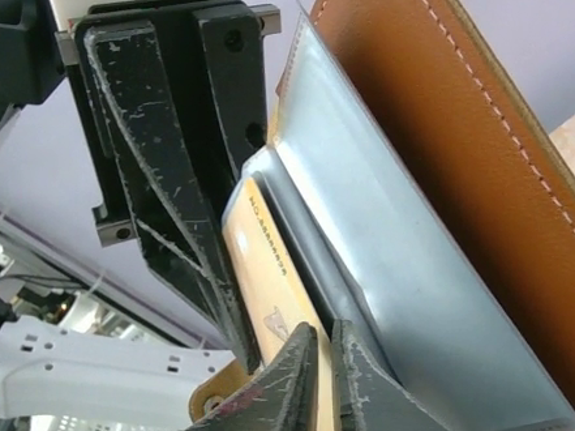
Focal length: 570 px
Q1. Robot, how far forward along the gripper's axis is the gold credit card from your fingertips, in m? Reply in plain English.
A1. Projected onto the approach axis, the distance from the fingertips to the gold credit card comes to 0.020 meters.

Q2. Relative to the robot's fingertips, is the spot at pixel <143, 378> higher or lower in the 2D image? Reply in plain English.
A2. The spot at pixel <143, 378> is lower in the 2D image.

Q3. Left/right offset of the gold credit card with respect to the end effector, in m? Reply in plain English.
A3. The left/right gap between the gripper fingers and the gold credit card measures 0.016 meters left.

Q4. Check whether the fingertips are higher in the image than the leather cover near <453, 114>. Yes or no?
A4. No.

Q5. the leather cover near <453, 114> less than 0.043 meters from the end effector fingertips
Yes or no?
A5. no

